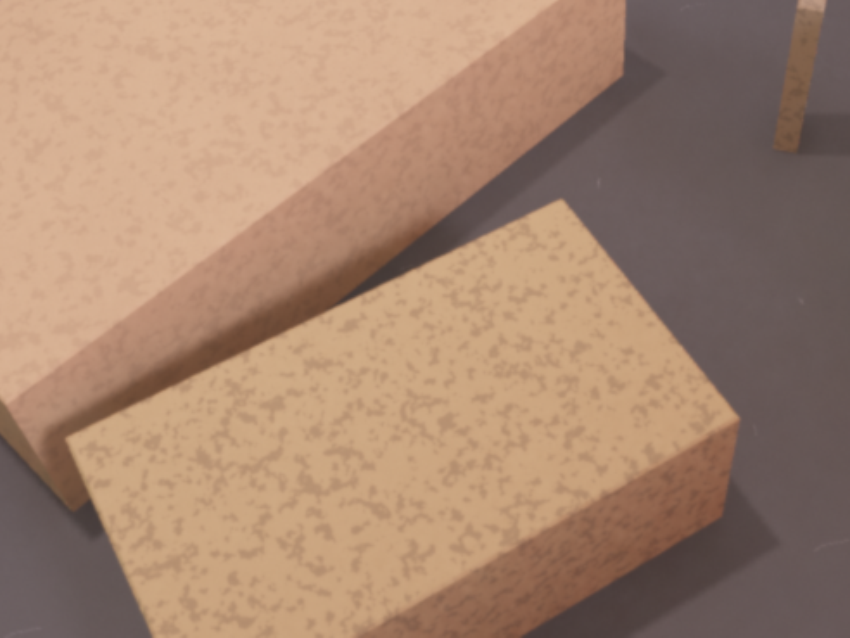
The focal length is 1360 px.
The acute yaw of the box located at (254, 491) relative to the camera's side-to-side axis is 28°.
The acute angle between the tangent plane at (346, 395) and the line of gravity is 90°.
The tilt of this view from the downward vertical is 35°.
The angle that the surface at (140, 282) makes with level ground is 0°.
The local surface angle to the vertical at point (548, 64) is 0°.
